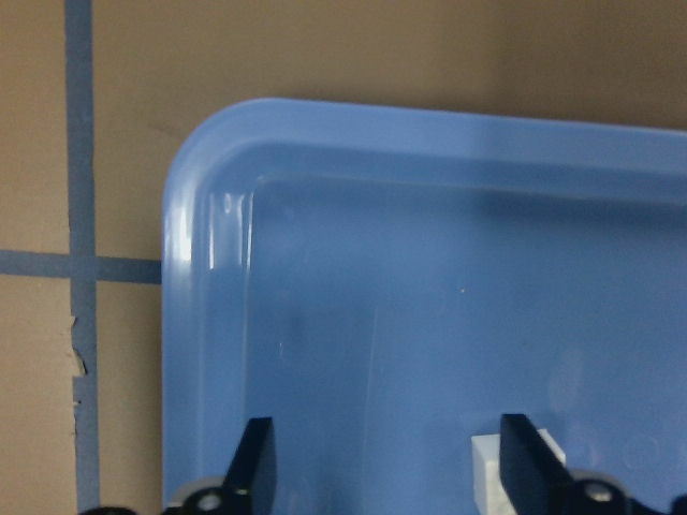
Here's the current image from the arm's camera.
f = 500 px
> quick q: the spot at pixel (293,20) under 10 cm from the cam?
nope
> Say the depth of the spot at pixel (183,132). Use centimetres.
19.0
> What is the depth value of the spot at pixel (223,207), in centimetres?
18.0
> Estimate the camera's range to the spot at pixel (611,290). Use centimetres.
20.5
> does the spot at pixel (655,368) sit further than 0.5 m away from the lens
nope
